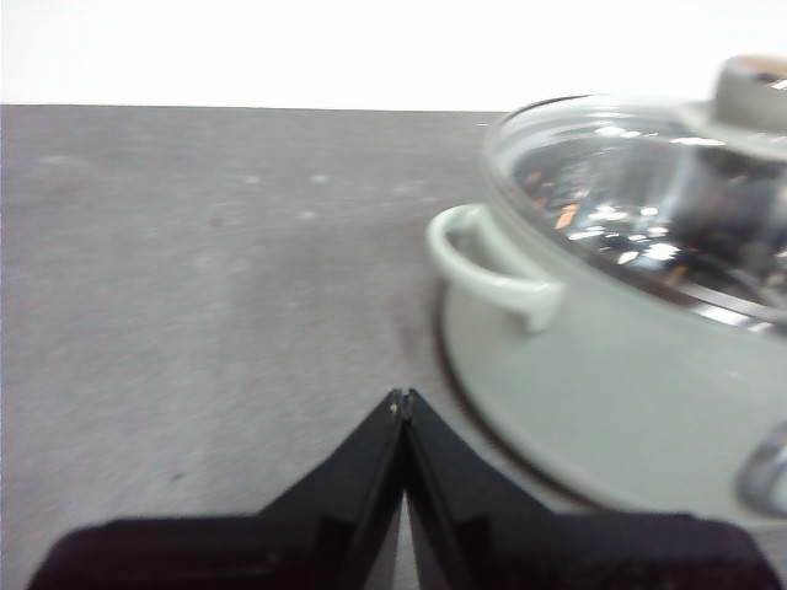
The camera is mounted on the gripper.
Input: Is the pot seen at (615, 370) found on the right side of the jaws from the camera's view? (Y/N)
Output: Y
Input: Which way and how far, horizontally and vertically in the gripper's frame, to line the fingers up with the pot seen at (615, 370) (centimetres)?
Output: right by 8.5 / down by 3.5
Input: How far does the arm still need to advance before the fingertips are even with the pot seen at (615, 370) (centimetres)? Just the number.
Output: 8.5
